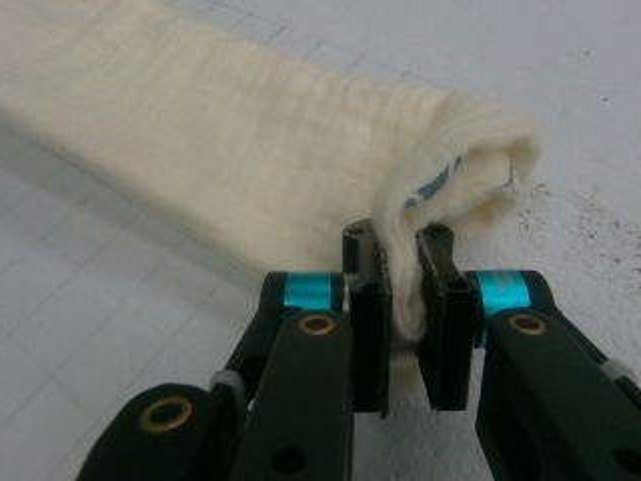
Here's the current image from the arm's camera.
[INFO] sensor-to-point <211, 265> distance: 11.8 cm
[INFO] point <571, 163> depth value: 12.7 cm
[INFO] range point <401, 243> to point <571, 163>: 7.4 cm
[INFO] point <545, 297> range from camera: 7.5 cm
